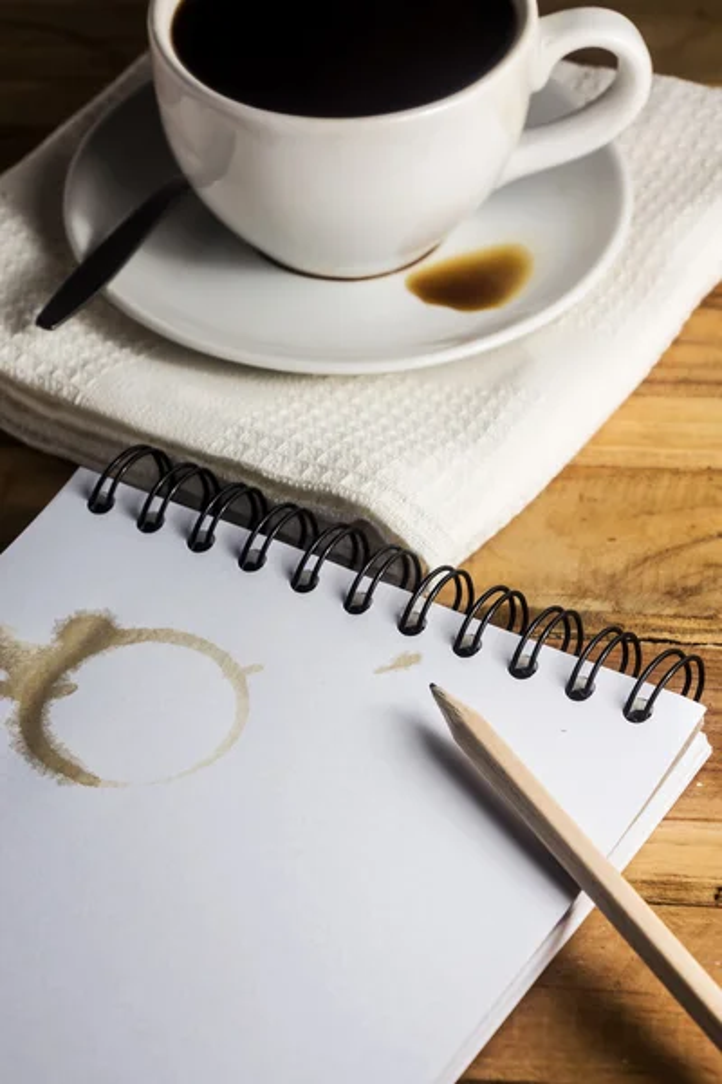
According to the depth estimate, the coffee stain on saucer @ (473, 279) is 55.6 centimeters from the camera.
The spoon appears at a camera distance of 55.2 centimeters.
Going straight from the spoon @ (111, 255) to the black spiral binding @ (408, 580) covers 11.7 centimeters.
